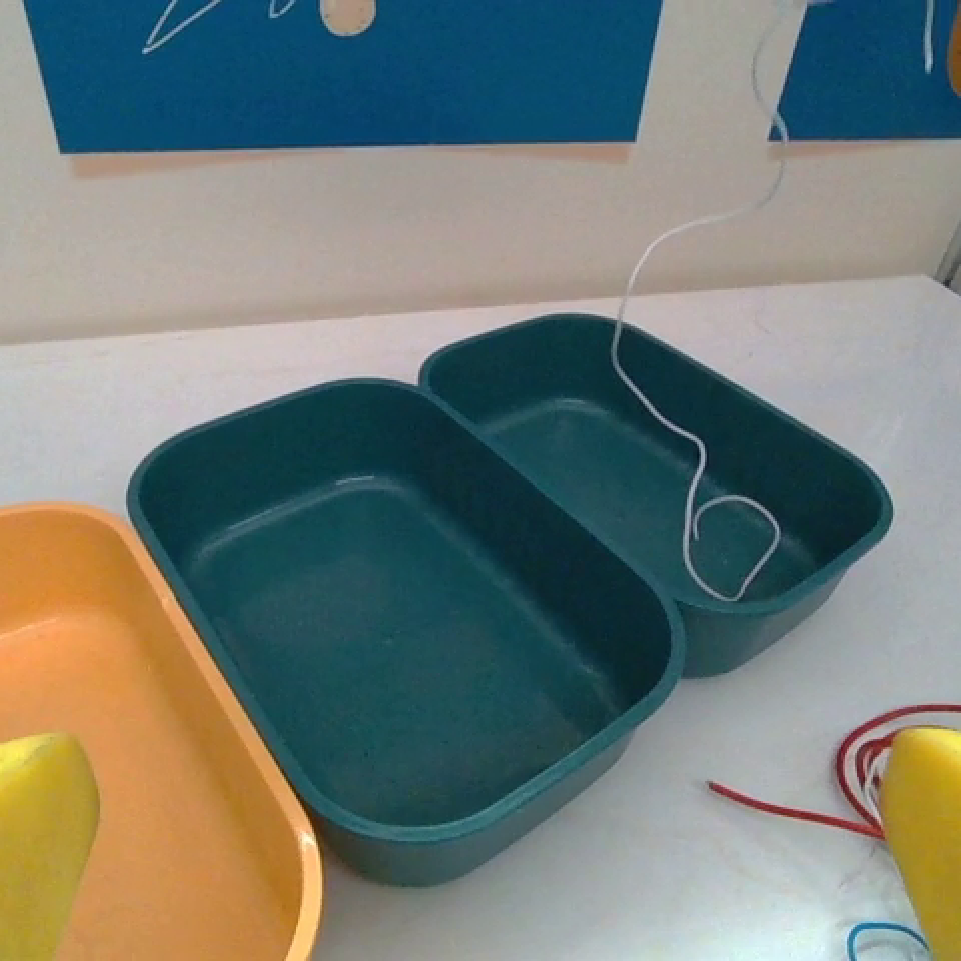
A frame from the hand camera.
The approach-axis offset between the TCP and the dark teal oblong plastic tray @ column 439, row 651 is 22.8 centimeters.
Lining my fingers up with the dark teal oblong plastic tray @ column 439, row 651 takes a sideways move of 1.9 centimeters to the left.
Measured at the fingertips, my distance to the shallow orange plastic tray @ column 13, row 621 is 33.4 centimeters.
